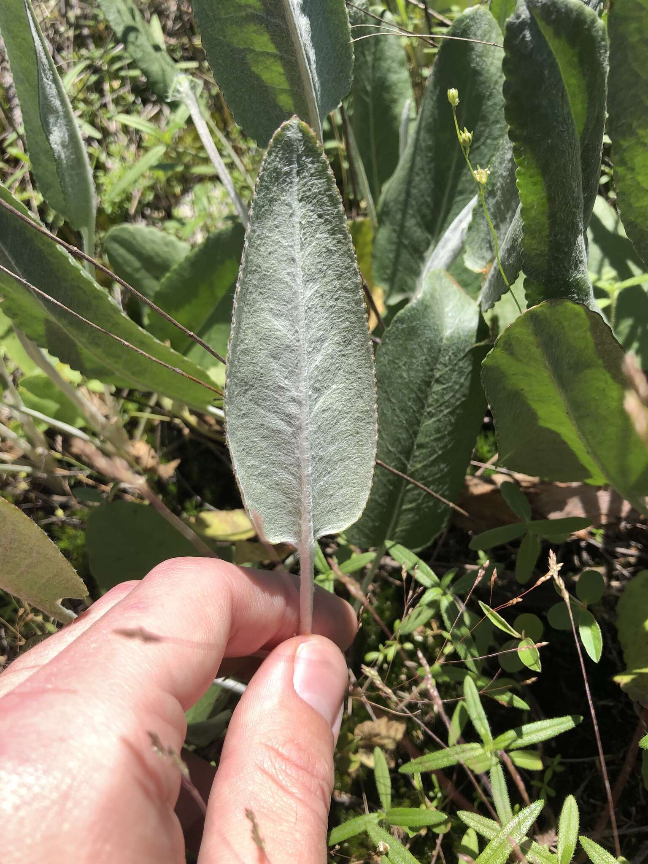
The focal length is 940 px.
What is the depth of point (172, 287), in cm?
29.6
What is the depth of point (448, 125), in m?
0.271
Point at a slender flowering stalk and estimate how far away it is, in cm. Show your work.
Location: (479, 179)
Opposite edges: (451, 87), (520, 312)
Apparent span = sqrt((520 - 451)^2 + (312 - 87)^2) = 235 px
Actual span ≈ 5.3 cm
Depth = focal length * actual span / apparent span = 940 * 5.3 / 235 = 21.2 cm
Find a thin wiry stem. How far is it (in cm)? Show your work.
Location: (592, 713)
Opposite edges: (559, 565), (619, 855)
Apparent span = sqrt((619 - 559)^2 + (855 - 565)^2) = 296 px
Actual span ≈ 6.4 cm
Depth = focal length * actual span / apparent span = 940 * 6.4 / 296 = 20.3 cm
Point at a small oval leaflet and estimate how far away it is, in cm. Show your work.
Location: (301, 359)
Opposite edges: (295, 117), (309, 629)
Apparent span = sqrt((309 - 295)^2 + (629 - 117)^2) = 512 px
Actual span ≈ 10.8 cm
Depth = focal length * actual span / apparent span = 940 * 10.8 / 512 = 19.8 cm
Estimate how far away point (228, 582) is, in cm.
21.6
